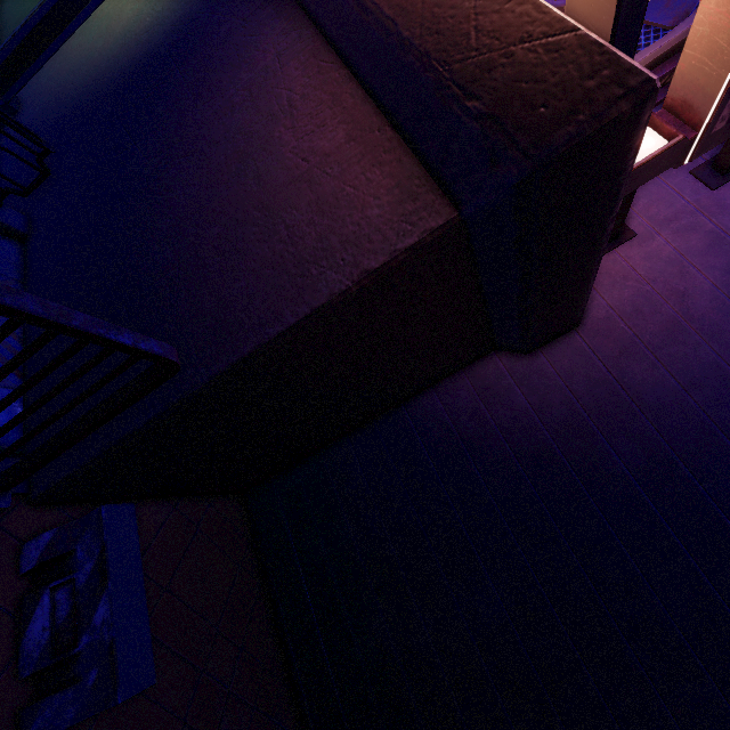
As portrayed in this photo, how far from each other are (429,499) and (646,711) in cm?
283

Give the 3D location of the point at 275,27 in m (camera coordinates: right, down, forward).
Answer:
(-0.99, -3.74, 4.05)

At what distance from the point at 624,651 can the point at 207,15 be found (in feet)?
29.5

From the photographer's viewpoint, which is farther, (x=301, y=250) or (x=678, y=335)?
(x=678, y=335)

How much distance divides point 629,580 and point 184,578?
5108 millimetres

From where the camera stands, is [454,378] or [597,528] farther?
[454,378]

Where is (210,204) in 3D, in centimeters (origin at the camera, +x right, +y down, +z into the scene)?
(-154, -160, 365)

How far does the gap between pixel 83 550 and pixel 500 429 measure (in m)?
4.61

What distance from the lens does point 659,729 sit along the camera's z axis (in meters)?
3.55

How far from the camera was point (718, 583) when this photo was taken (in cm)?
366

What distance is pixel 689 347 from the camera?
4262 mm

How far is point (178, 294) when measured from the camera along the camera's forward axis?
347 cm

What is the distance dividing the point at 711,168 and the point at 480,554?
225 inches

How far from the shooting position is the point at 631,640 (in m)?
3.79

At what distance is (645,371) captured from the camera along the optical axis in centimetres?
437

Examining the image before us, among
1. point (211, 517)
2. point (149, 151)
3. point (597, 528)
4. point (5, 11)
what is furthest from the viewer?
point (5, 11)

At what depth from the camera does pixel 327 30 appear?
3.54 m

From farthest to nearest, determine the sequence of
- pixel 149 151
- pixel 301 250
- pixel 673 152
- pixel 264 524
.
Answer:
1. pixel 264 524
2. pixel 149 151
3. pixel 673 152
4. pixel 301 250

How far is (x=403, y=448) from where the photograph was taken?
5277 mm

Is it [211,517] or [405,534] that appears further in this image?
[211,517]

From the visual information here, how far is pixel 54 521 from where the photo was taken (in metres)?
3.64

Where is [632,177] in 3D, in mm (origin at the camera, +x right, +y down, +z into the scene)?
(2621, -1838, 3576)

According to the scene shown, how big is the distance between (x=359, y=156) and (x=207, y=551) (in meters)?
5.14
